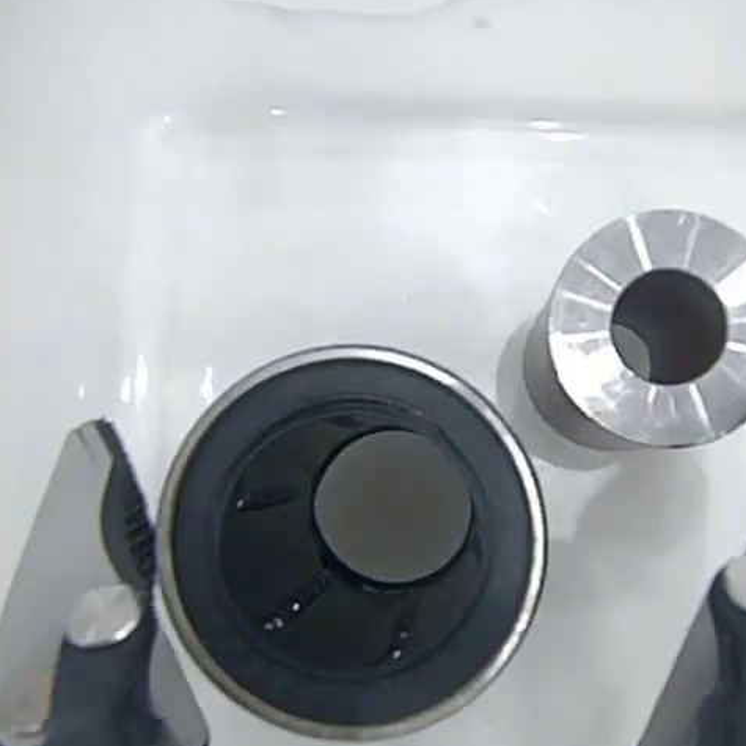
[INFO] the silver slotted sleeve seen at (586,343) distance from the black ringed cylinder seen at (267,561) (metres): 0.058
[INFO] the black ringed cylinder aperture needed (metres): 0.050
